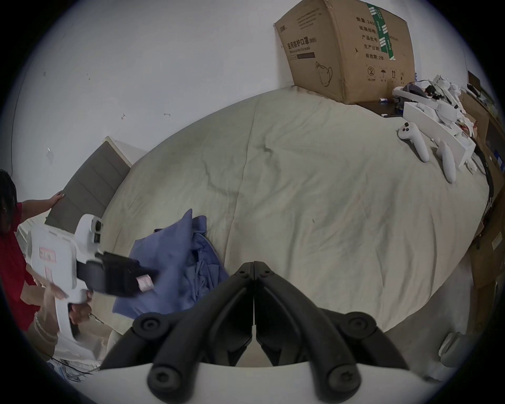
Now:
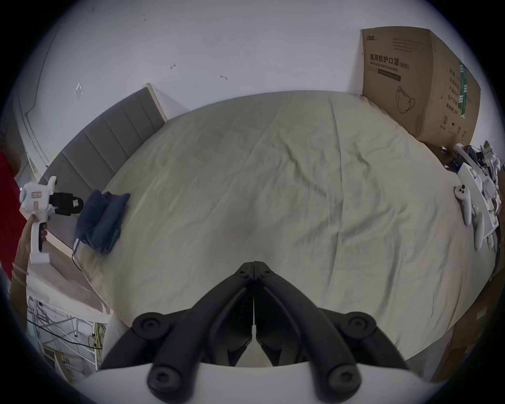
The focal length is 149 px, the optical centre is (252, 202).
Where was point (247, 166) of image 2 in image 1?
[178, 190]
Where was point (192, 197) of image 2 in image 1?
[145, 225]
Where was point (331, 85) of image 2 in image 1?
[261, 88]
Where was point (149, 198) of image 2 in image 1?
[122, 235]
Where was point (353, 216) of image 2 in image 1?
[248, 203]
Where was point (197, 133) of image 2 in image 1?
[150, 173]
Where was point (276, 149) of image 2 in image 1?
[198, 168]
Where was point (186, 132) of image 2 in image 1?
[144, 174]
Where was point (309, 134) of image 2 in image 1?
[226, 145]
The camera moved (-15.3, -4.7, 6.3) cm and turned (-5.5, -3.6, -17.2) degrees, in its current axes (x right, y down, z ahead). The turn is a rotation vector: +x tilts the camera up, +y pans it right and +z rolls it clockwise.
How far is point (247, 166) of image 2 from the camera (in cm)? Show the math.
Match in image 1: (178, 190)
Lens distortion: too large to triangulate
Depth by eye ≈ 33.8 cm
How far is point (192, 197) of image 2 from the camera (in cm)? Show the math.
Match in image 1: (145, 225)
Lens distortion: too large to triangulate
Depth by eye ≈ 31.5 cm
